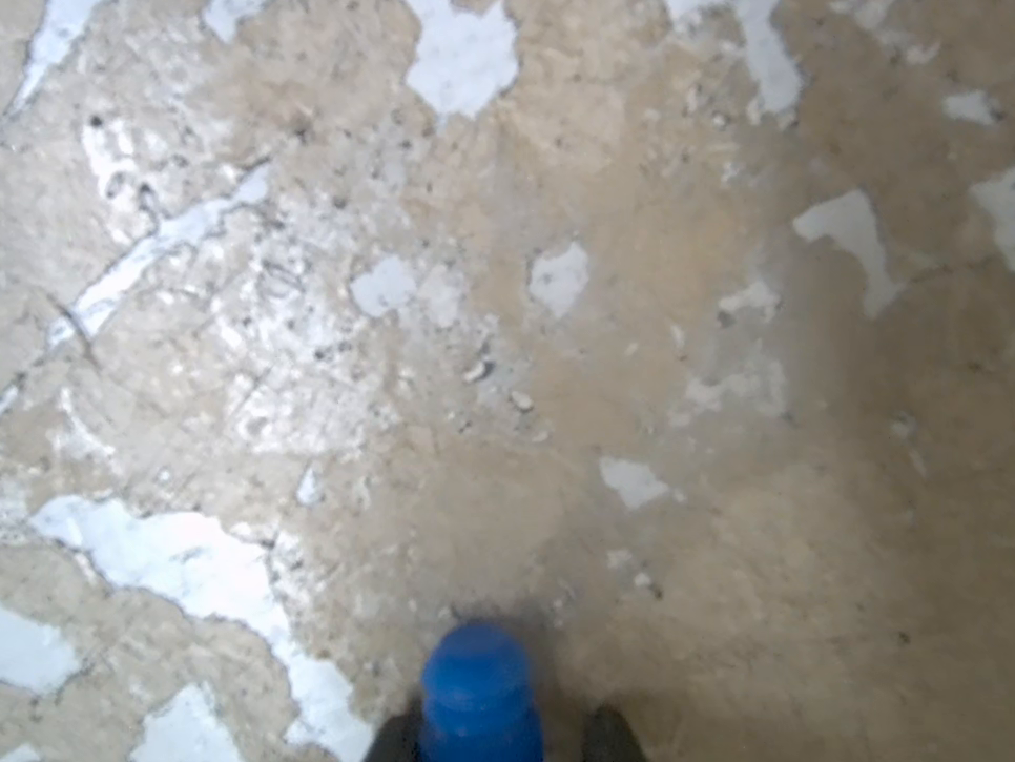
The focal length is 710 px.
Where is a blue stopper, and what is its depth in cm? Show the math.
Pixel: (479, 723)
Edges: (419, 740), (542, 736)
Size in pixels = √((542 − 419)² + (740 − 736)²) = 123 px
True size ≈ 1.5 cm
Distance from the camera = focal length × true size / size in pixels = 710 × 1.5 / 123 = 8.7 cm
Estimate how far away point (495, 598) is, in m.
0.095
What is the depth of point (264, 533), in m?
0.093
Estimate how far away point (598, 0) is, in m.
0.084
